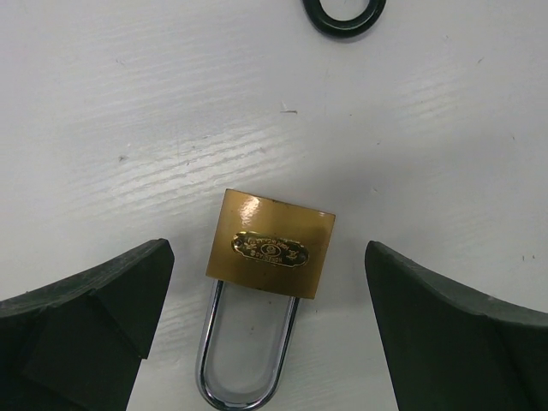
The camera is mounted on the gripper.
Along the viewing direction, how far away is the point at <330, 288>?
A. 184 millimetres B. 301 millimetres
A.
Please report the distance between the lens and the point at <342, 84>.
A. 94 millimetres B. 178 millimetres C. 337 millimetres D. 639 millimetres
B.
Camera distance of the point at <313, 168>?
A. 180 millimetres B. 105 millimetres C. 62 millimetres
A.
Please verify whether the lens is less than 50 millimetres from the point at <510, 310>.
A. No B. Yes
A.
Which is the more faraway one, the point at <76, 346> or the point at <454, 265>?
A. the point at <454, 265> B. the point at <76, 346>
A.
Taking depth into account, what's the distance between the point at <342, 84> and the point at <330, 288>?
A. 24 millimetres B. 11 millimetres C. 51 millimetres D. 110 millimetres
D.
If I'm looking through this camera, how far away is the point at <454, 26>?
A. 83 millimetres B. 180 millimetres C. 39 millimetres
B.
